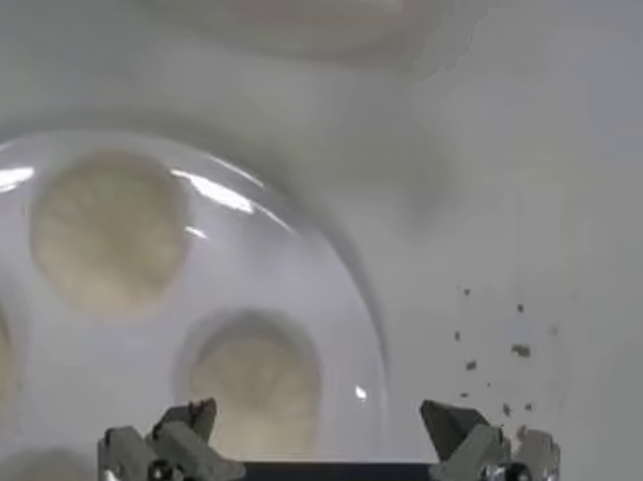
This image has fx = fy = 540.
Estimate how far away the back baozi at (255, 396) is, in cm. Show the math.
Actual span: about 7.6 cm
Edge pixels: (190, 396), (319, 396)
Apparent span = 319 - 190 = 129 px
Depth = focal length * actual span / apparent span = 540 * 7.6 / 129 = 31.8 cm
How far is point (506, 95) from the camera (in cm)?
38.6
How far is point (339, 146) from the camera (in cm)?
35.2
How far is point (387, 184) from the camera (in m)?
0.36
